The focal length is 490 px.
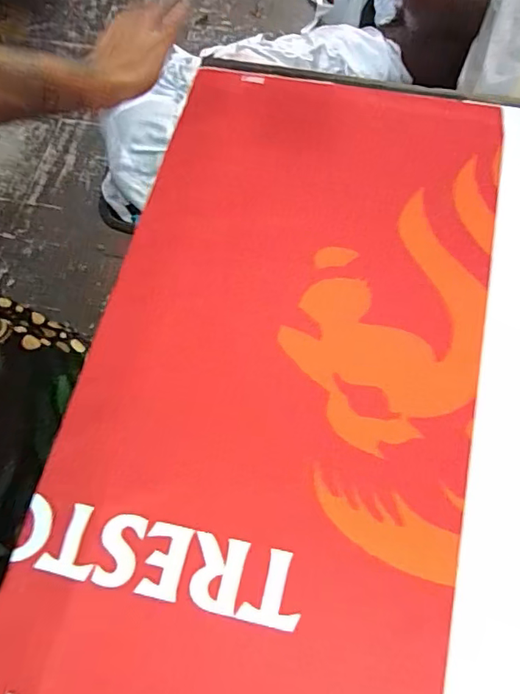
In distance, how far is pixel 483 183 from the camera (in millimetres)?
478

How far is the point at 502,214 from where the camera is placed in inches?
20.74

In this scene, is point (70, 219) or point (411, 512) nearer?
point (411, 512)

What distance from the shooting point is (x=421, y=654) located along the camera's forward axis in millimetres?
407

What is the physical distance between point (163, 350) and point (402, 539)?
0.275 m

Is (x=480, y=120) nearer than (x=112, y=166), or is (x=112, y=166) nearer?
(x=480, y=120)

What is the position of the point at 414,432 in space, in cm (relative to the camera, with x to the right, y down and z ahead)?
(14.5, 7.4, 44.2)

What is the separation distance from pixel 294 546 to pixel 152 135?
0.747 m

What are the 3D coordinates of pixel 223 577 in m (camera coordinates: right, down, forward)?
(-0.023, 0.186, 0.449)

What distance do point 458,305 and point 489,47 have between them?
40.4 centimetres

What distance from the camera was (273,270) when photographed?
1.636ft

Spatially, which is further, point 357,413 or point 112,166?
point 112,166

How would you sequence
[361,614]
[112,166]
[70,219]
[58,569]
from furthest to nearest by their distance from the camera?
[70,219]
[112,166]
[58,569]
[361,614]

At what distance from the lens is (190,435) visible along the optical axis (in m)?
0.480

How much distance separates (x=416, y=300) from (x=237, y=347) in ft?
0.604

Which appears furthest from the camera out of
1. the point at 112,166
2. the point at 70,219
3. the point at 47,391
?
the point at 70,219

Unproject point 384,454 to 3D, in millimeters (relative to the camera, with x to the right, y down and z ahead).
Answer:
(117, 92, 445)

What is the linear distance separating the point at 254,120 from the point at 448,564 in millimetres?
487

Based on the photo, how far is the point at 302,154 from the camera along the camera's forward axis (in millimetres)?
518

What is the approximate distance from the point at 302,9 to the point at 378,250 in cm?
148.1

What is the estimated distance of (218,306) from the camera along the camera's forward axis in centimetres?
49.7

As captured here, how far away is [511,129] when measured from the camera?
0.486 m

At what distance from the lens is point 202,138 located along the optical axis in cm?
53.3
